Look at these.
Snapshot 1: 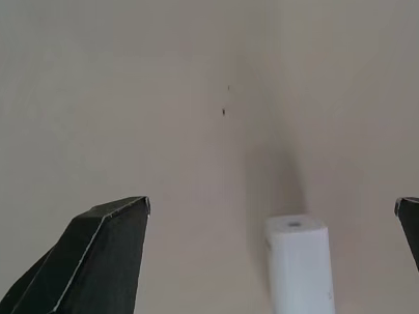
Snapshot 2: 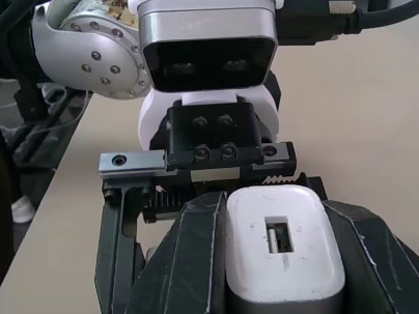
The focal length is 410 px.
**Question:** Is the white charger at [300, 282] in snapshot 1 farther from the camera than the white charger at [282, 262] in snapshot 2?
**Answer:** Yes

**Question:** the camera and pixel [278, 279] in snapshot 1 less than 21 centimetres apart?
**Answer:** Yes

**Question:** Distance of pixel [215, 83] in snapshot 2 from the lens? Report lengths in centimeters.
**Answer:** 15.1

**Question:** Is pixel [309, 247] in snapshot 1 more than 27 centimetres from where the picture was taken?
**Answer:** No

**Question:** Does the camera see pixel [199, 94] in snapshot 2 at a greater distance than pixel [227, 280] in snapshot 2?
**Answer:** Yes

